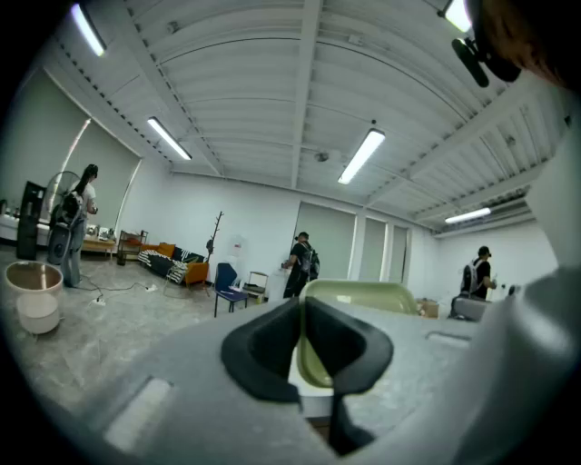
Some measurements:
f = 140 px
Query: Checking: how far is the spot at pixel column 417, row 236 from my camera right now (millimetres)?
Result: The spot at pixel column 417, row 236 appears at a camera distance of 3536 mm.
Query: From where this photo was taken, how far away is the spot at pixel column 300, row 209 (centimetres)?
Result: From the lens, the spot at pixel column 300, row 209 is about 342.2 cm away.
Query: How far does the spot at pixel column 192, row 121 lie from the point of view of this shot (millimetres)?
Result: Relative to the camera, the spot at pixel column 192, row 121 sits at a depth of 1558 mm.
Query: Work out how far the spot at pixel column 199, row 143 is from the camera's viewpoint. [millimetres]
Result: The spot at pixel column 199, row 143 lies at roughly 1981 mm from the camera.
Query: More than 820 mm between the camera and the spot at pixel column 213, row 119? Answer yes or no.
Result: yes
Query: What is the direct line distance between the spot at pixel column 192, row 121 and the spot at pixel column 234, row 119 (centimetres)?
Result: From the spot at pixel column 192, row 121 to the spot at pixel column 234, row 119 it is 82.7 cm.
